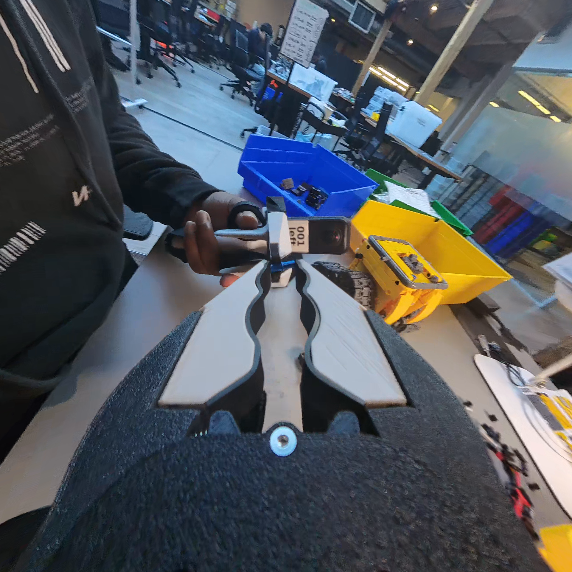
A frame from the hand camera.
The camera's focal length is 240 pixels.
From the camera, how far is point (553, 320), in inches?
117.5 in or so.
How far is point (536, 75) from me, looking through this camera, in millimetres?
Maybe 3970 mm.
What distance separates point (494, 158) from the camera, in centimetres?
It's roughly 436.6 cm from the lens.
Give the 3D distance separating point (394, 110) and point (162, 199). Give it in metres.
My estimate is 4.884 m.
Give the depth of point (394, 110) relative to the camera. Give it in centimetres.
Point (394, 110) sits about 387.5 cm away.
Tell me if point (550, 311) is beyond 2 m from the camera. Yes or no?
Yes
